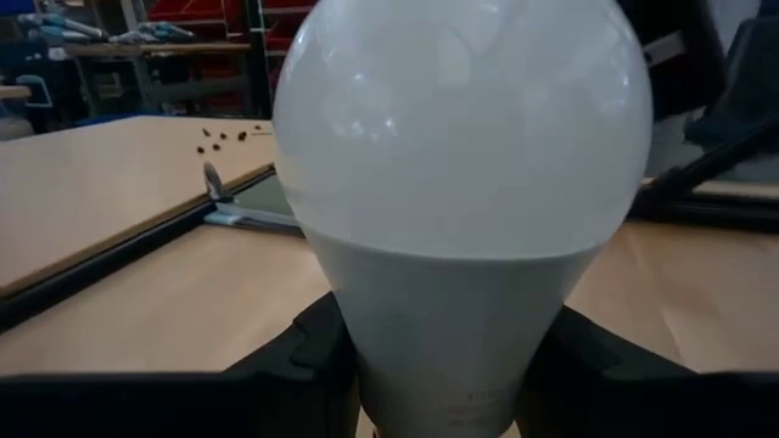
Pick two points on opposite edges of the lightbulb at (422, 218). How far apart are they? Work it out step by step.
True size ≈ 5.1 cm
Edges: (296, 218), (623, 218)
Size in pixels = 623 - 296 = 327 px
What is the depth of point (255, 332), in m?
0.29
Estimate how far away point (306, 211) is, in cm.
6.2
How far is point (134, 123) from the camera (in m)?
1.11
